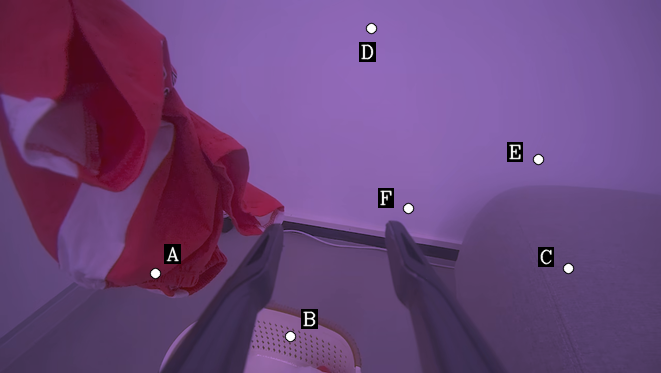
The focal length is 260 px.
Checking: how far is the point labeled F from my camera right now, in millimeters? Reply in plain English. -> It's about 729 millimetres away.
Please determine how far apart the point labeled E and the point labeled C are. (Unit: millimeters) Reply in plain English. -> Roughly 374 millimetres.
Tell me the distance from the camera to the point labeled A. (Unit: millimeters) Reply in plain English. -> It's roughly 181 millimetres from the lens.
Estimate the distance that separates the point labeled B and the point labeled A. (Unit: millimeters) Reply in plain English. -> Somewhere around 385 millimetres.
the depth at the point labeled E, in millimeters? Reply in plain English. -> 554 millimetres or so.
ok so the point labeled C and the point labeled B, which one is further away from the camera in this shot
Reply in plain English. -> The point labeled B, by depth.
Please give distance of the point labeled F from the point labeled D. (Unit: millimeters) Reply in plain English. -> Somewhere around 446 millimetres.
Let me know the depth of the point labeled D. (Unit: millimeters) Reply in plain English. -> Its depth is about 518 millimetres.
